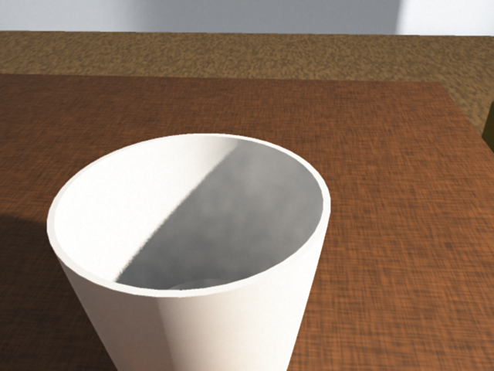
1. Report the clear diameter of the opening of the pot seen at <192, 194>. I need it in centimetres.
17.7
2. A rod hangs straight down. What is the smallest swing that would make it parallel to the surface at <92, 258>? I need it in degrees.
7
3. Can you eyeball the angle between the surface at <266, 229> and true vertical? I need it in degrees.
8
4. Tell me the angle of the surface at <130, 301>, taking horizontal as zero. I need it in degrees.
84
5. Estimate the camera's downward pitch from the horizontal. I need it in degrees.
33
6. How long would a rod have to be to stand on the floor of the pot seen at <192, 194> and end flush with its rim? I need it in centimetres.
14.7
